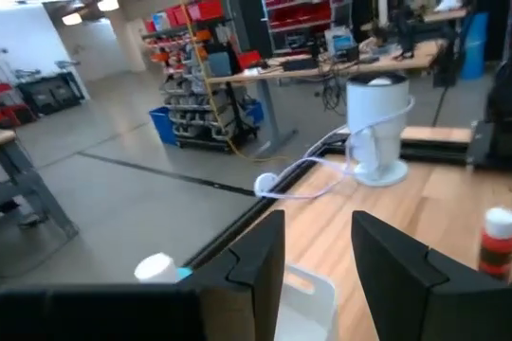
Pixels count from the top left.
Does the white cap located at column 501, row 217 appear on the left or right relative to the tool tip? Right.
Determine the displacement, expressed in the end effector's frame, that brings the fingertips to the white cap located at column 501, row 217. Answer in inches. Right by 7.9 inches, down by 3.6 inches, forward by 7.0 inches.
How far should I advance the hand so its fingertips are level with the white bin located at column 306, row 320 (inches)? About 7.0 inches.
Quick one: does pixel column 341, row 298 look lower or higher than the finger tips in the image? Lower.
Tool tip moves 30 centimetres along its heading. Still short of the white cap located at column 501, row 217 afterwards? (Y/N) N.
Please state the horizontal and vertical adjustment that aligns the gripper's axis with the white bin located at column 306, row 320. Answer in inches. Right by 0.3 inches, down by 8.9 inches.
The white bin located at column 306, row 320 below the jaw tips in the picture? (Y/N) Y.
